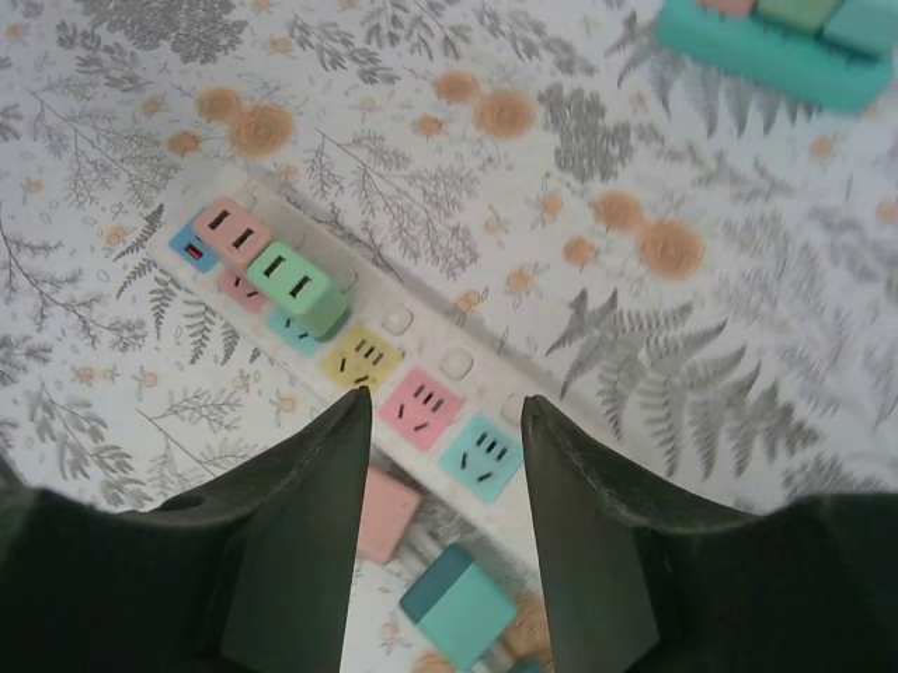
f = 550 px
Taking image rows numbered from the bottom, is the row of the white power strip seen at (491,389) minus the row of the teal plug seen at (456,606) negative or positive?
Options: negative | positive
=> positive
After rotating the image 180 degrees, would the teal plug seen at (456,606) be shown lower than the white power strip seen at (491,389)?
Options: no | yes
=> no
